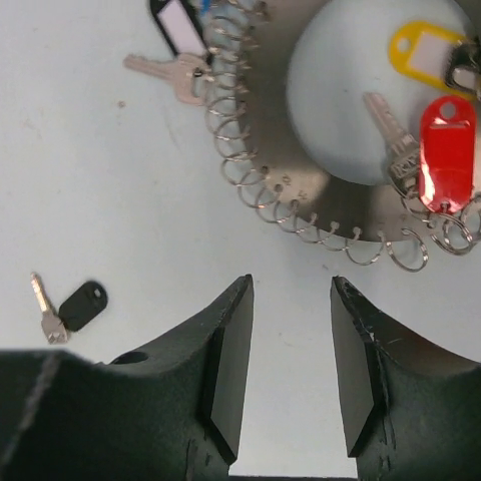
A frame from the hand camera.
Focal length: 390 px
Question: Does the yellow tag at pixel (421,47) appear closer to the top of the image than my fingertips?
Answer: Yep.

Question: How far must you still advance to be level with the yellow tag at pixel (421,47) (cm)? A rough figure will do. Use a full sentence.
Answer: The gripper's remaining advance to be level with the yellow tag at pixel (421,47) is 9cm.

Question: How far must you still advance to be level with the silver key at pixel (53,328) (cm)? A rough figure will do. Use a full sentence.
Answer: The gripper's remaining advance to be level with the silver key at pixel (53,328) is 5cm.

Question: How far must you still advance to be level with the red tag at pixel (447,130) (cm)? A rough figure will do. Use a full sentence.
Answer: The gripper's remaining advance to be level with the red tag at pixel (447,130) is 6cm.

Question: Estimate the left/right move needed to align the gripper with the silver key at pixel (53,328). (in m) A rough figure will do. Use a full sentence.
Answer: For the fingers to line up with the silver key at pixel (53,328), the hand should shift 0.17m left.

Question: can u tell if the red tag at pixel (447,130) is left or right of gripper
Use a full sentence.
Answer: Relative to my fingers, the red tag at pixel (447,130) is on my right.

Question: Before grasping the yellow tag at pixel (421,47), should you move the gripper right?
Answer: yep

